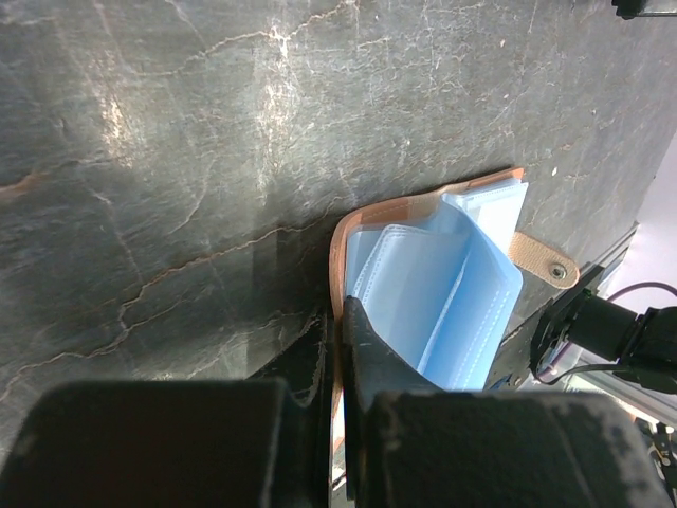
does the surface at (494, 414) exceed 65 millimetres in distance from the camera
No.
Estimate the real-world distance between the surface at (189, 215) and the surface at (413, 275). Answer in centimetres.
9.7 centimetres.
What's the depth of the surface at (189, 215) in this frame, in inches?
3.9 inches.
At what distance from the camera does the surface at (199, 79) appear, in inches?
3.5 inches.
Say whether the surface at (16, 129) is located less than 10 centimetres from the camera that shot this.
Yes.
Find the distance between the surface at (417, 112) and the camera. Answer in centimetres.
14.6 centimetres.
